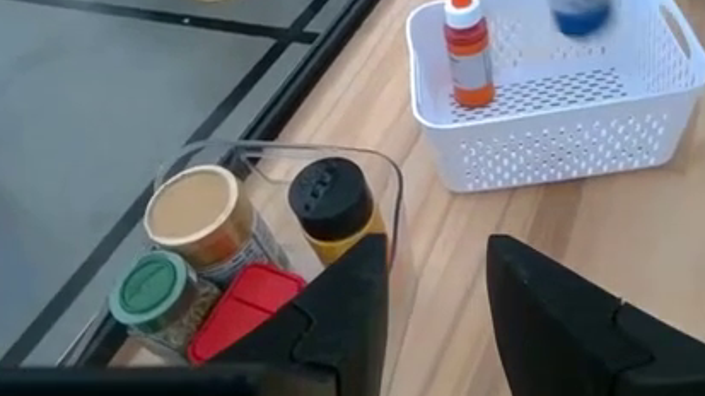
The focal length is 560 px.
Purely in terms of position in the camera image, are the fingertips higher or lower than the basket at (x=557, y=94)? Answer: Lower
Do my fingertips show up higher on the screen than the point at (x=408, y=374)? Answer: Yes
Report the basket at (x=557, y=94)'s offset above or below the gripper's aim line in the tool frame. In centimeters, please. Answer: Down by 4.8 cm
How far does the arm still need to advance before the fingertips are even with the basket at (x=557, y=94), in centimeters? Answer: 37.0 cm
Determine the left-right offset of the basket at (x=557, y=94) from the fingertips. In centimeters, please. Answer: Right by 13.2 cm
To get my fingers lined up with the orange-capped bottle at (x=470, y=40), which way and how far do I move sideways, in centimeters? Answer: Right by 5.1 cm
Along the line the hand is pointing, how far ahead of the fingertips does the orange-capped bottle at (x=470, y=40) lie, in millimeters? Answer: 341 mm
